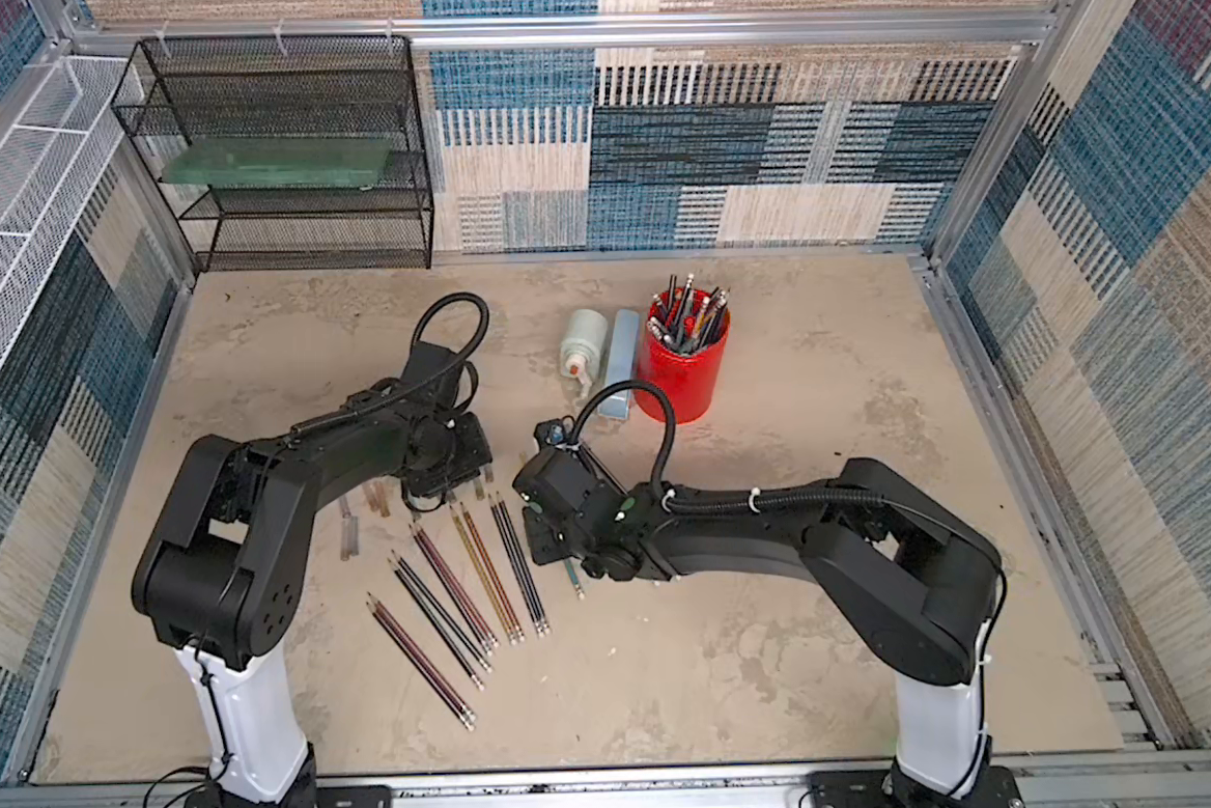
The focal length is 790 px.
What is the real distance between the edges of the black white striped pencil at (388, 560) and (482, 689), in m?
0.18
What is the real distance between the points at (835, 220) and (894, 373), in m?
0.28
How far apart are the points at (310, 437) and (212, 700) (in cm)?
19.6
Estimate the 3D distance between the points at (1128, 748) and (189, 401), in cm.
117.6
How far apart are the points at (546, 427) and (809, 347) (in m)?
0.47
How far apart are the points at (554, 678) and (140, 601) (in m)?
0.47
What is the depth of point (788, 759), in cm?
79.1
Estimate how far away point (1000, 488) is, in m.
0.98
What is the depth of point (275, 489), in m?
0.52
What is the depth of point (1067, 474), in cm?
99.7
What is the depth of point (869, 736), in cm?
80.5
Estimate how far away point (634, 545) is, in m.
0.67
